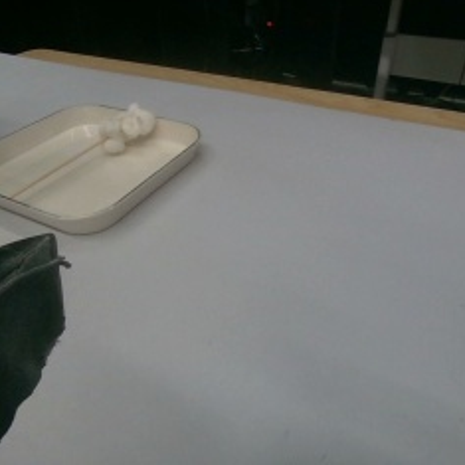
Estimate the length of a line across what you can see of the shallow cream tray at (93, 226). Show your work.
Real size ≈ 15.4 cm
Edge pixels: (4, 208), (176, 122)
Size in pixels = √((176 - 4)² + (208 - 122)²) = 192 px
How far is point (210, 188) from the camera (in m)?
0.317
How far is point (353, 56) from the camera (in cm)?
167.1
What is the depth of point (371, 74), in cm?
167.5
